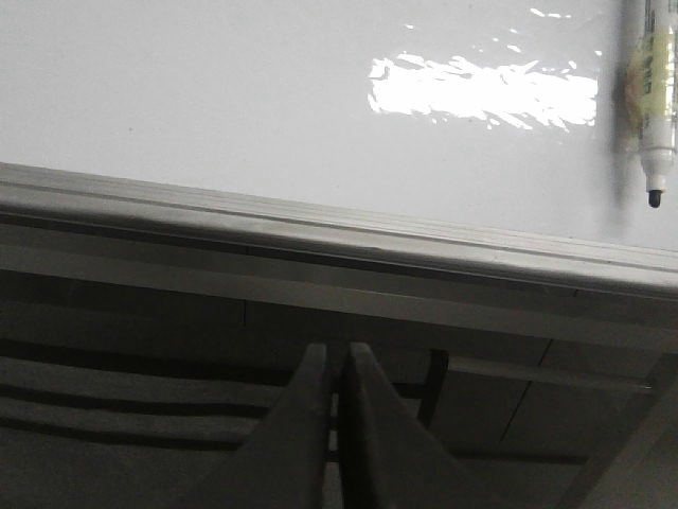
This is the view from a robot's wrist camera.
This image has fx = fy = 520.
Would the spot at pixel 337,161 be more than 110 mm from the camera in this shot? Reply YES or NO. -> YES
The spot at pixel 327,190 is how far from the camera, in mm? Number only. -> 248
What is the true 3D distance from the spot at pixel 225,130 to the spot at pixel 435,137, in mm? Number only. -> 102
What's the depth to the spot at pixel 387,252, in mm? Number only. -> 238
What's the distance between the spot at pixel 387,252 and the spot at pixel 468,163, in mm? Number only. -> 60
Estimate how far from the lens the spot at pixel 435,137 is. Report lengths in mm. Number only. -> 254
